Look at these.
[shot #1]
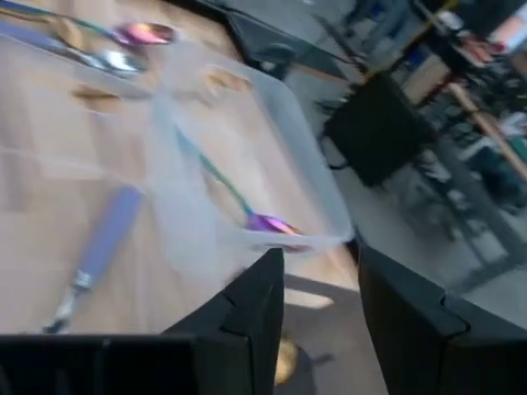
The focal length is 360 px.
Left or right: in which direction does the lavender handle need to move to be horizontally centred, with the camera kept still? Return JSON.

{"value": "right"}

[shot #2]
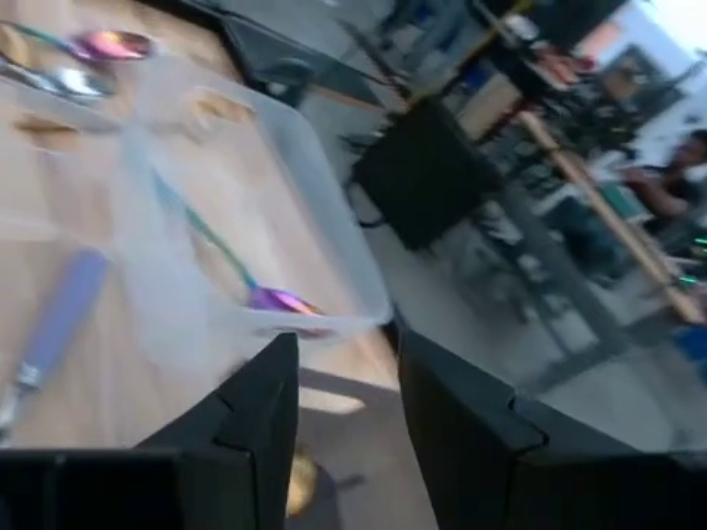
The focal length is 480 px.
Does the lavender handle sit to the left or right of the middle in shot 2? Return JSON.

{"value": "left"}

